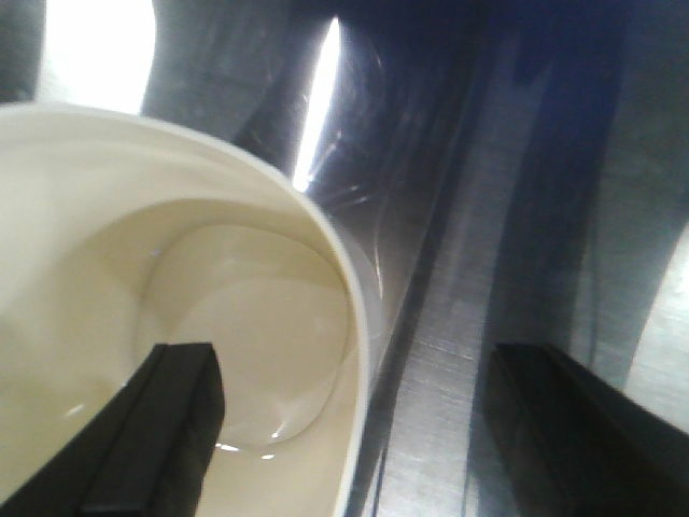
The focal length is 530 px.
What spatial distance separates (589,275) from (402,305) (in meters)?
0.077

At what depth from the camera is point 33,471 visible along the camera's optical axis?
17.6 cm

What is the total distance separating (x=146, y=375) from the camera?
0.326 ft

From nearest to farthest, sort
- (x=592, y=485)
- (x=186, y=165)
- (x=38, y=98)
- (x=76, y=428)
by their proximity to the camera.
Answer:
(x=592, y=485)
(x=186, y=165)
(x=76, y=428)
(x=38, y=98)

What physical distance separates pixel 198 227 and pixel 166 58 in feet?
0.292

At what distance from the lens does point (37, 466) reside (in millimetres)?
178

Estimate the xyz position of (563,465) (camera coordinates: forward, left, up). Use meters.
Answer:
(0.078, -0.032, -0.033)

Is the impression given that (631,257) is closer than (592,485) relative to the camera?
No

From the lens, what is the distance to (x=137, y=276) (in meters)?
0.238

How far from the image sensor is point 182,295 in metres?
0.246

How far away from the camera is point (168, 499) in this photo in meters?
0.080

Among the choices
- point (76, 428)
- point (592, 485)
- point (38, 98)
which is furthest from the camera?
point (38, 98)

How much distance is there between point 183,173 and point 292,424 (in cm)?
13.5

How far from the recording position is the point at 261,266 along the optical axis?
0.241 m

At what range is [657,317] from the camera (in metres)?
0.212

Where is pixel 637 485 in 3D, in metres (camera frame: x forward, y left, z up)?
(0.069, -0.038, -0.032)

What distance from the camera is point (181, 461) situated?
0.086m

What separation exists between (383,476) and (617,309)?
0.117 metres

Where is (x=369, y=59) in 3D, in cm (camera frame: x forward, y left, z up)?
(24.1, -1.2, 8.2)

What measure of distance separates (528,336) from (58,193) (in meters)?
0.177

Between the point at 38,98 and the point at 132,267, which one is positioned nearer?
the point at 132,267

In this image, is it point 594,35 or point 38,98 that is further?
point 38,98

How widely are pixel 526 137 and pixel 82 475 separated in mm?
206
